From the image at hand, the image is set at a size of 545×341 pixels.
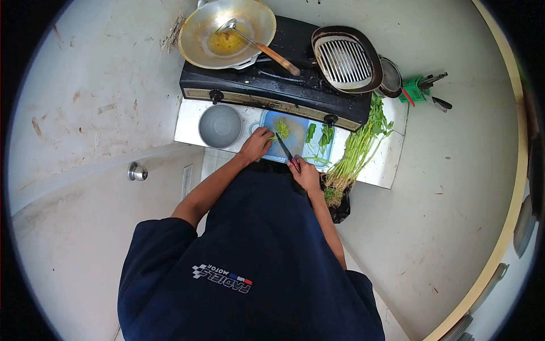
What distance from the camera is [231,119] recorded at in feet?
2.066

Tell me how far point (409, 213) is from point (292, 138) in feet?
2.156

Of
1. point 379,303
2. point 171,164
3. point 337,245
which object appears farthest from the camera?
point 171,164

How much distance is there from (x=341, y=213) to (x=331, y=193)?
16.8 centimetres

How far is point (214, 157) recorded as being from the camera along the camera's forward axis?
5.085ft

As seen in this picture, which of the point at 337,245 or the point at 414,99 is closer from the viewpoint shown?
the point at 337,245

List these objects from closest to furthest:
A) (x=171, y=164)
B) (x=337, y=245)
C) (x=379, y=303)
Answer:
(x=337, y=245), (x=379, y=303), (x=171, y=164)

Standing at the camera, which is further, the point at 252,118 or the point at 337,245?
the point at 252,118

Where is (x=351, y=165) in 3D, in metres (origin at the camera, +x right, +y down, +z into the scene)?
(0.331, -0.052, 0.729)

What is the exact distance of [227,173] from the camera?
1.597ft

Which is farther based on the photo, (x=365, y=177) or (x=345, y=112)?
(x=365, y=177)

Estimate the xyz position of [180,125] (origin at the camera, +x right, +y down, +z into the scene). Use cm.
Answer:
(-40.0, -21.5, 62.6)

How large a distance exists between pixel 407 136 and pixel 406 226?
1.528 ft

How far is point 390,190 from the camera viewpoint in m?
0.816

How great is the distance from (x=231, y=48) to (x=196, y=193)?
462 millimetres

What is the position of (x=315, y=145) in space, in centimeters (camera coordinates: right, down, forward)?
(16.1, -12.9, 70.0)

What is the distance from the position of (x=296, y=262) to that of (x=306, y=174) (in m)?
0.353

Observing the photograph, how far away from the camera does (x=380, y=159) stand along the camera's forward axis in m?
0.758

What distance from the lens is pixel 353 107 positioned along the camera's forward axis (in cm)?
56.7

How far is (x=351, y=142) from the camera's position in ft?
2.286

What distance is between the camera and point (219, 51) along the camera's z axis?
433mm

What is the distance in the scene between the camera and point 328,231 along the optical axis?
1.568 feet

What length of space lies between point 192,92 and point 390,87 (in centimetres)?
85.7
